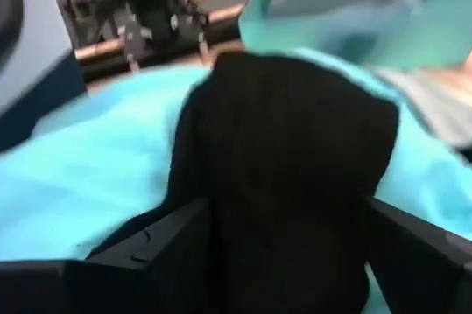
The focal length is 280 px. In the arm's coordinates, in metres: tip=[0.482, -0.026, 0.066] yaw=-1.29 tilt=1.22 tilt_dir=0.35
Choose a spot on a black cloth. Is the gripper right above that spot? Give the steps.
Black cloth: pixel (285, 166)
Going straight down, the gripper lands at: (287, 209)
Error right in the picture ≈ 0.001 m
Error up in the picture ≈ 0.011 m
Picture right, in the arm's axes = (cos(yaw), sin(yaw)) = (cos(-1.29), sin(-1.29)) = (0.277, -0.961)
Picture up, in the arm's axes = (-sin(yaw), cos(yaw)) = (0.961, 0.277)
Move = error right · picture right + error up · picture up = 0.001 · (0.277, -0.961) + 0.011 · (0.961, 0.277) = (0.011, 0.002) m
Goal = tip + move = (0.482, -0.026) + (0.011, 0.002) = (0.493, -0.024) m
Distance to move = √(0.011² + 0.002²) = 0.011 m
Lined up (within 0.02 m)? 0.011 < 0.02, so yes
